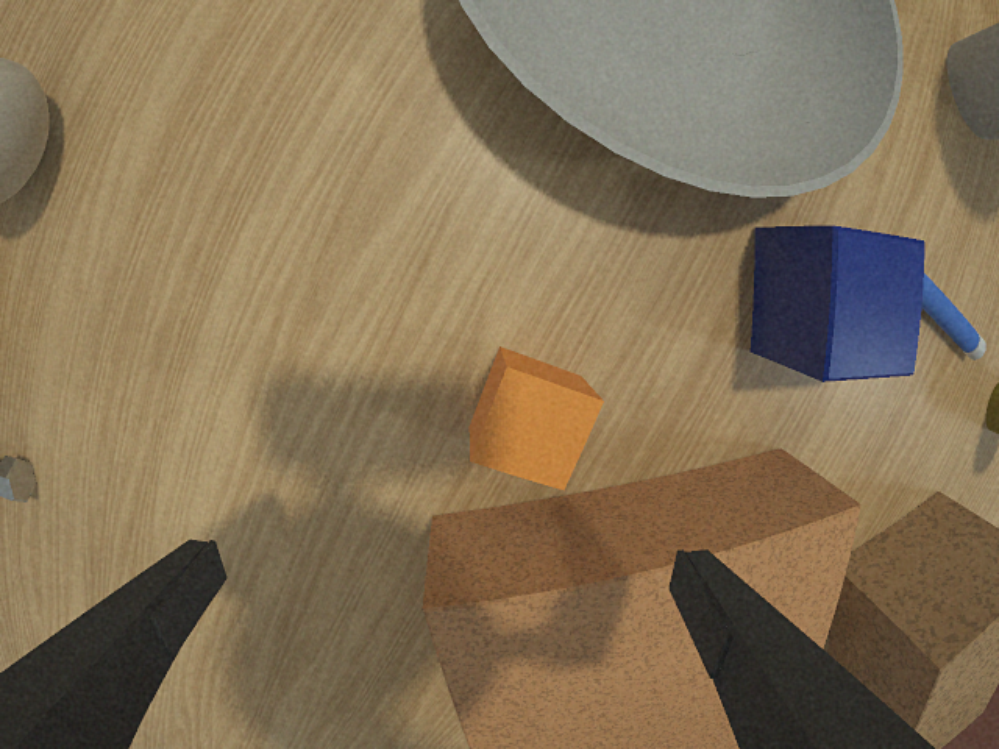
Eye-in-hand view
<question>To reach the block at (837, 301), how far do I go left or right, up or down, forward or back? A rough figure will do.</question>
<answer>Expressed in the hand's own frame, the displacement to the block at (837, 301) is 103 millimetres to the right, 49 millimetres up and 37 millimetres forward.</answer>
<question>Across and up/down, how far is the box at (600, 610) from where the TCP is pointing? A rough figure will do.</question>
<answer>You point straight at the box at (600, 610) after moving 39 millimetres to the right and 33 millimetres down.</answer>
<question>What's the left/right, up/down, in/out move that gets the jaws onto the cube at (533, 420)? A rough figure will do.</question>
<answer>Getting the fingertips onto the cube at (533, 420) requires moving 21 millimetres to the right, 14 millimetres up and 47 millimetres forward.</answer>
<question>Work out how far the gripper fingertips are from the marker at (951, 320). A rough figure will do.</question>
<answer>The straight-line distance between the gripper tips and the marker at (951, 320) is 224 millimetres.</answer>
